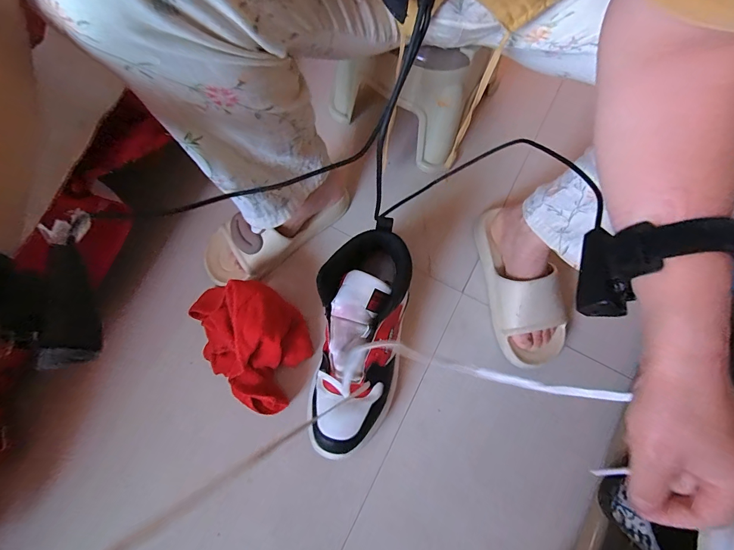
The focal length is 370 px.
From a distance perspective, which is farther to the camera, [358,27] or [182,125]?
[358,27]

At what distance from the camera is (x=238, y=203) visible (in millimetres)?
417

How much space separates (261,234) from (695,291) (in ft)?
1.54

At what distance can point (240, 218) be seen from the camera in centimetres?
54.2

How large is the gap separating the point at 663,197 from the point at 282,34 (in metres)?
0.28

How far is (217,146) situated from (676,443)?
0.41 meters

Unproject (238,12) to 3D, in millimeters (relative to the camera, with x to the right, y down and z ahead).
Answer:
(-77, -158, 221)

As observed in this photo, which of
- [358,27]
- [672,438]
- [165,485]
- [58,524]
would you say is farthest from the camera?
[165,485]

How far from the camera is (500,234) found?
56.0 cm

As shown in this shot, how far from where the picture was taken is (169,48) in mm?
219

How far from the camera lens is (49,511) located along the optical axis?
0.42m

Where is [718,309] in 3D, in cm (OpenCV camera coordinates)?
(21.4, 2.1, 22.4)

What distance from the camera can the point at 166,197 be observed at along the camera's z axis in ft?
1.85

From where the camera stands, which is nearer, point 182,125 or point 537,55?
point 182,125

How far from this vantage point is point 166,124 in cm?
28.7

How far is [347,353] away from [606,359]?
0.41m

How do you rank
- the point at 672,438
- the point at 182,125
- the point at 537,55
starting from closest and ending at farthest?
1. the point at 672,438
2. the point at 182,125
3. the point at 537,55

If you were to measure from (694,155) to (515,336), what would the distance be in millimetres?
343

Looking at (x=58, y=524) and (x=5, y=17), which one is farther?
(x=58, y=524)

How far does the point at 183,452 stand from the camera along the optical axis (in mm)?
514

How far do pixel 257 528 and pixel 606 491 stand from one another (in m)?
0.44

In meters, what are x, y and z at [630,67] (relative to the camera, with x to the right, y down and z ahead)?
(0.177, -0.139, 0.247)

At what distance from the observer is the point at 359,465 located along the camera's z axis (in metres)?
0.52
